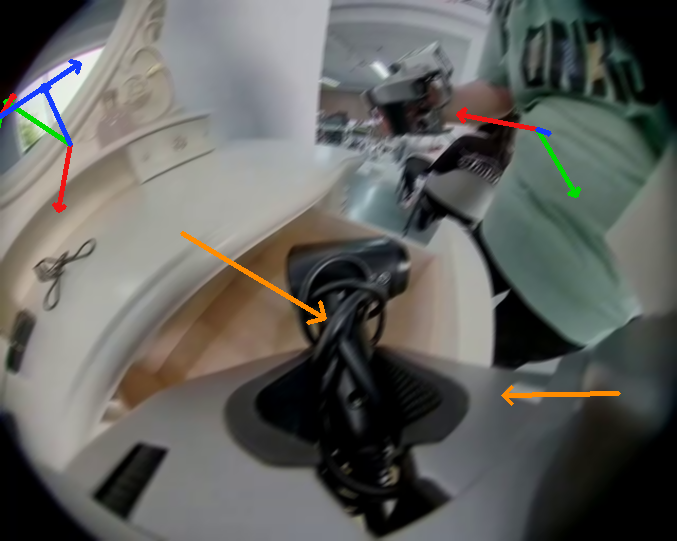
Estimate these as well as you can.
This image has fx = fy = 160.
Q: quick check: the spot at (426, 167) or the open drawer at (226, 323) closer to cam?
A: The open drawer at (226, 323).
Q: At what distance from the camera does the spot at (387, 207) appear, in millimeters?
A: 1959 mm.
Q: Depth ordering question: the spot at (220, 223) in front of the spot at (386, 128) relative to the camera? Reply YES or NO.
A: YES.
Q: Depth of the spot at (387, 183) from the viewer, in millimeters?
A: 2481 mm.
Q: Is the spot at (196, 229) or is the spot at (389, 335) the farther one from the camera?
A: The spot at (389, 335).
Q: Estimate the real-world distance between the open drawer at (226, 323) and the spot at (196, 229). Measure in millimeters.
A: 132 mm.
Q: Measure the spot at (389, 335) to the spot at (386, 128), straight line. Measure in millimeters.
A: 345 mm.
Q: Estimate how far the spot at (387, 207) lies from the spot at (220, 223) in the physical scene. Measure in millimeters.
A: 2125 mm.
